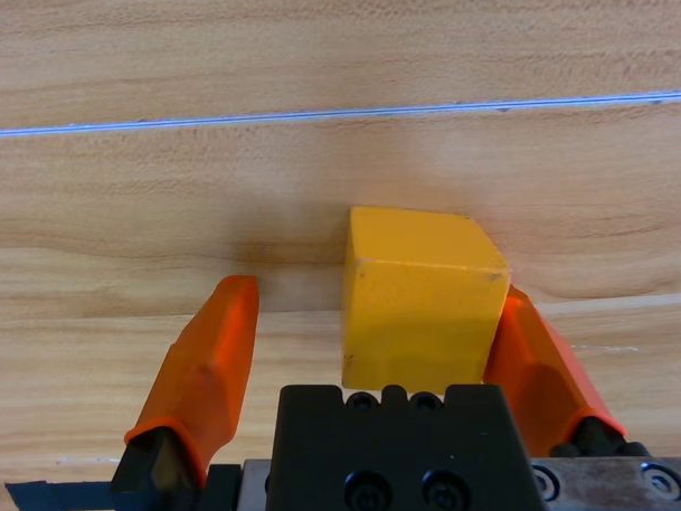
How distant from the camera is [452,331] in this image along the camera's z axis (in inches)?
4.31

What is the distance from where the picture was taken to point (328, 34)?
11.7cm

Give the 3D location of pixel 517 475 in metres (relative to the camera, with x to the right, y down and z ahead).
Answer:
(0.027, 0.033, 0.065)

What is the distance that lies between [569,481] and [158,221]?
5.08 inches

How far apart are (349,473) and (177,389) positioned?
1.86 inches

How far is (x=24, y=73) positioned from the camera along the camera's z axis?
0.123 metres

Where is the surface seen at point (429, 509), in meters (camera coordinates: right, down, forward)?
(0.013, 0.036, 0.061)

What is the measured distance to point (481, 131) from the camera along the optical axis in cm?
12.7

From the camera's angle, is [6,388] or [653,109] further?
[6,388]

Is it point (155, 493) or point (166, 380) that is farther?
point (166, 380)

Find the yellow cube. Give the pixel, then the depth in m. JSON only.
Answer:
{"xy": [423, 301], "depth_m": 0.106}

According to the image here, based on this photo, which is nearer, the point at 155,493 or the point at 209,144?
the point at 155,493

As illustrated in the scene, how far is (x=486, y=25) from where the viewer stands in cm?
11.5

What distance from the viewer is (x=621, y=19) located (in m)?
0.113

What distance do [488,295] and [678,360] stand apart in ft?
0.364

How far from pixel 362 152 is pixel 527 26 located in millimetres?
54

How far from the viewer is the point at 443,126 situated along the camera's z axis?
0.414 feet

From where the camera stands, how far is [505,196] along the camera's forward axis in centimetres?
13.5
